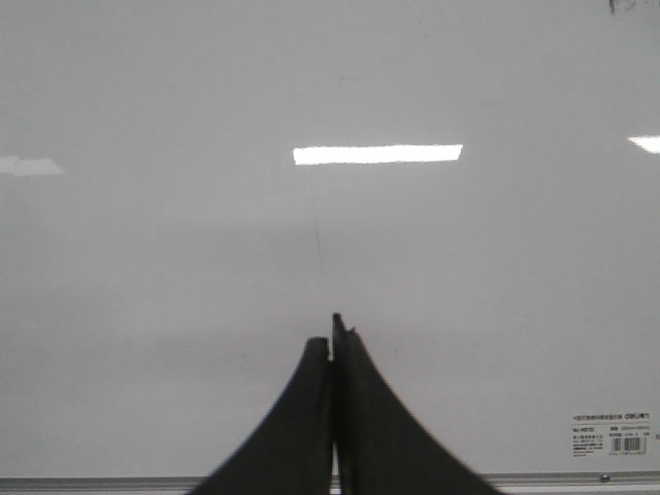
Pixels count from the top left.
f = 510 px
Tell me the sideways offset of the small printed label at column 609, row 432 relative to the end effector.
right: 175 millimeters
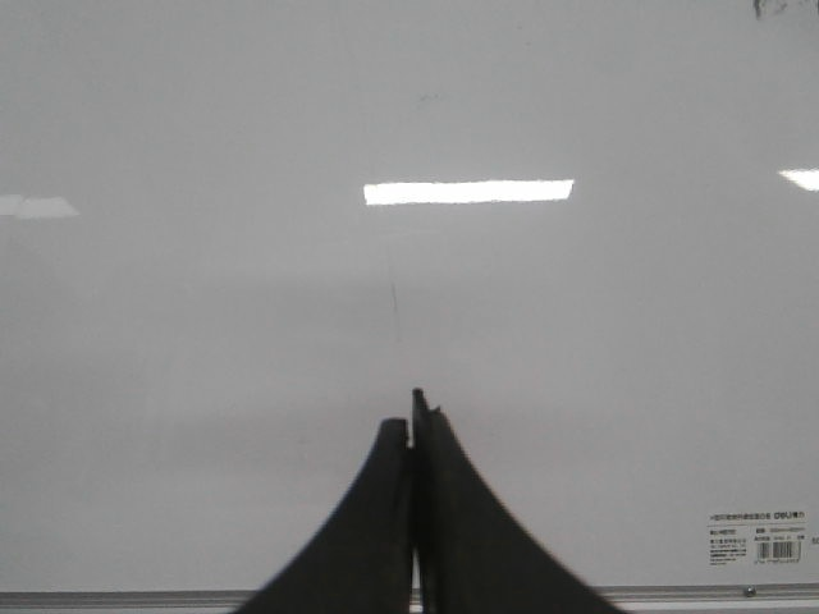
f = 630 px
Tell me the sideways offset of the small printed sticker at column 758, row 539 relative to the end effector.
right: 176 millimeters
